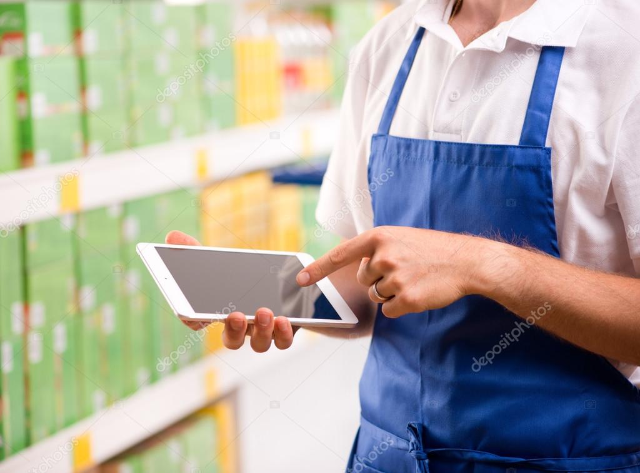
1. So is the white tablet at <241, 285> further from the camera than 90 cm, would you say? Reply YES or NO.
YES
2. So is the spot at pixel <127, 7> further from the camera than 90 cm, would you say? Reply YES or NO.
YES
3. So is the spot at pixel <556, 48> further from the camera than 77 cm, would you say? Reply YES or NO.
YES
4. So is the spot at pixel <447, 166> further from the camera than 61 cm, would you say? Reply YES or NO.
YES
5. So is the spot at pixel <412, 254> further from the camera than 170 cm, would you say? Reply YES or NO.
NO
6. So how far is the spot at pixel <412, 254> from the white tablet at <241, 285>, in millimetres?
216 mm
